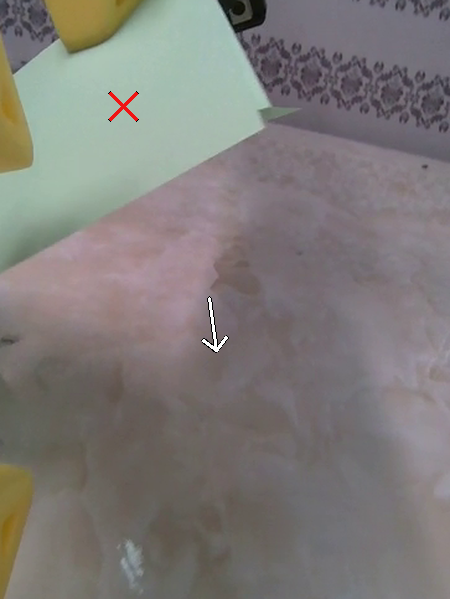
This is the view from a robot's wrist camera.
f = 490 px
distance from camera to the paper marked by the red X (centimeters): 10.9
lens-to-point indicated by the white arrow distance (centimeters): 20.3
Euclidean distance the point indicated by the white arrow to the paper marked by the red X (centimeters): 11.6
